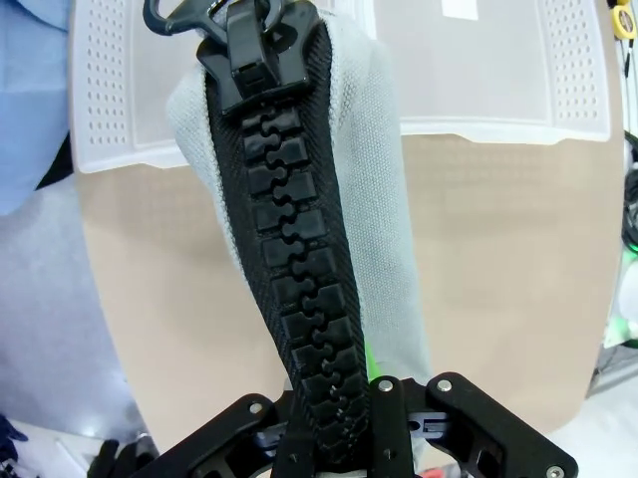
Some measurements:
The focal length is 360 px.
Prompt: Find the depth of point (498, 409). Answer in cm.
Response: approx. 8.6 cm

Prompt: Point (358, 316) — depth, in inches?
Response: approx. 3.3 in

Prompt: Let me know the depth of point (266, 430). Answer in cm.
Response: approx. 9.5 cm

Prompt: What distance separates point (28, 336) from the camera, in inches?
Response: approx. 52.3 in

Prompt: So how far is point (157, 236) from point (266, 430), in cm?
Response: approx. 26.4 cm

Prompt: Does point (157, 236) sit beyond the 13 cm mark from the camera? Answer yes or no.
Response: yes

